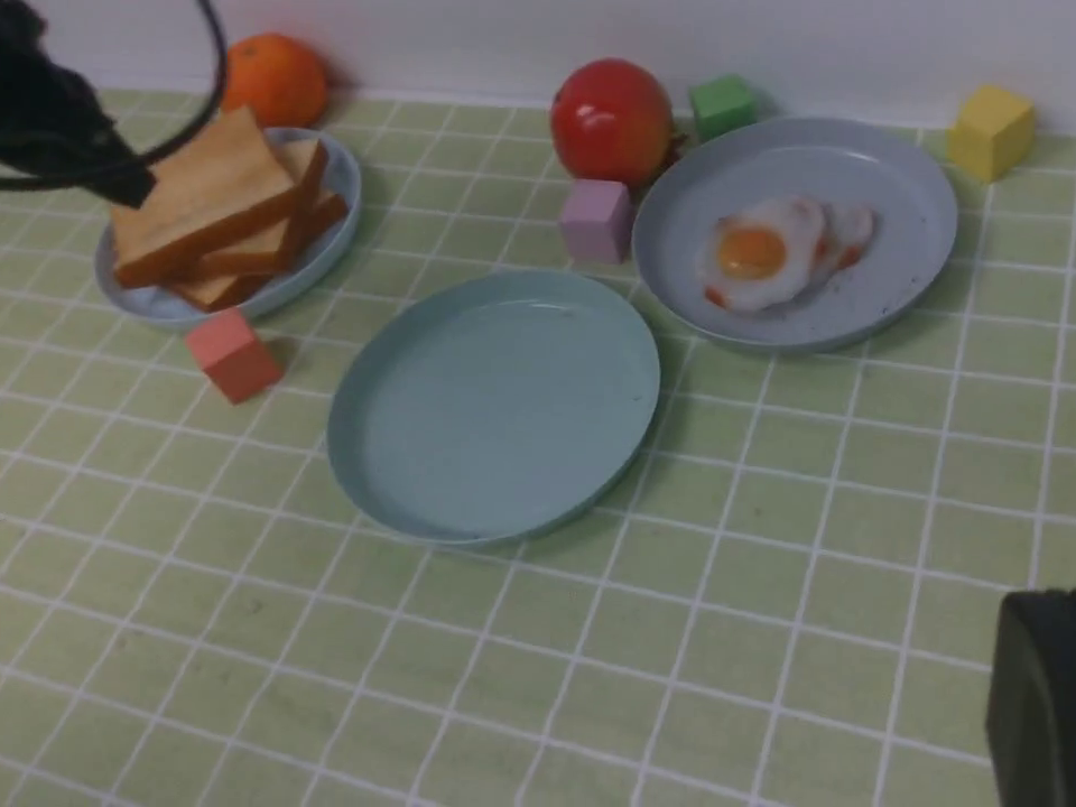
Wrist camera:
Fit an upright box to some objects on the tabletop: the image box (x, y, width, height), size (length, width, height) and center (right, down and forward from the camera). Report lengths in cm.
1. pink cube: [559, 179, 73, 84]; [3.5, 3.5, 3.5]; [3.9, -10.9, 62.1] cm
2. gray plate: [632, 118, 325, 234]; [17.3, 17.2, 1.5]; [14.9, -10.4, 59.0] cm

